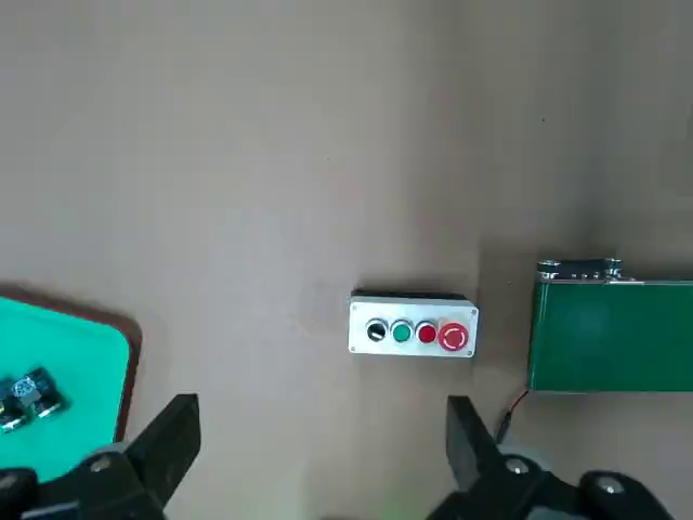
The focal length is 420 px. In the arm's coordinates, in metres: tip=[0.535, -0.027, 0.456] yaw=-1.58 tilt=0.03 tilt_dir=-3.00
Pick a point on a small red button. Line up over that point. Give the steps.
Small red button: at (453, 336)
Going straight down, the gripper lands at: (346, 252)
Offset right in the image ≈ 0.139 m
Offset up in the image ≈ -0.100 m
Image right, in the arm's axes = (cos(yaw), sin(yaw)) = (cos(-1.58), sin(-1.58)) = (-0.009, -1.000)
Image up, in the arm's axes = (-sin(yaw), cos(yaw)) = (1.000, -0.009)
Move = offset right · image right + offset up · image up = 0.139 · (-0.009, -1.000) + (-0.100) · (1.000, -0.009) = (-0.101, -0.138) m
Goal = tip + move = (0.535, -0.027) + (-0.101, -0.138) = (0.434, -0.165) m
Distance to move = √((-0.101)² + (-0.138)²) = 0.171 m
Lined up already (within 0.02 m)? 0.171 ≥ 0.02, so no
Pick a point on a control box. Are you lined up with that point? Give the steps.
Control box: at (431, 325)
Going straight down, the gripper lands at: (346, 252)
Offset right in the image ≈ 0.113 m
Offset up in the image ≈ -0.088 m
Image right, in the arm's axes = (cos(yaw), sin(yaw)) = (cos(-1.58), sin(-1.58)) = (-0.009, -1.000)
Image up, in the arm's axes = (-sin(yaw), cos(yaw)) = (1.000, -0.009)
Move = offset right · image right + offset up · image up = 0.113 · (-0.009, -1.000) + (-0.088) · (1.000, -0.009) = (-0.089, -0.112) m
Goal = tip + move = (0.535, -0.027) + (-0.089, -0.112) = (0.446, -0.139) m
Distance to move = √((-0.089)² + (-0.112)²) = 0.143 m
Lined up (within 0.02 m)? 0.143 ≥ 0.02, so no
